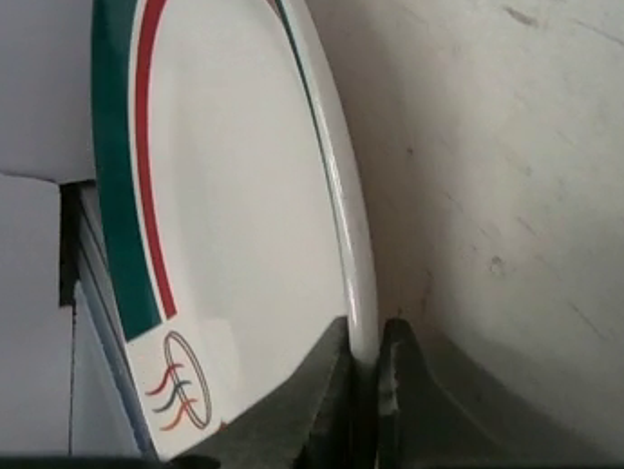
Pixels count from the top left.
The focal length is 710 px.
between the surface at [520, 236] and the surface at [29, 124] which is further from camera -> The surface at [29, 124].
between the surface at [603, 151] and the surface at [369, 71] which is further from camera -> The surface at [369, 71].
between the surface at [147, 272] and the surface at [550, 305] which is further from camera -> The surface at [147, 272].
what is distance of the surface at [24, 113] to the camera
In inches, please. Roughly is fine. -> 18 inches.
How far would I have to move to get from the surface at [550, 305] to the surface at [369, 71] in a straight line (inches)? Roughly is fine. -> 3 inches.
What's the 3D distance the surface at [147, 272] to the surface at [603, 151] (inches)? Roughly is fine. -> 8 inches.
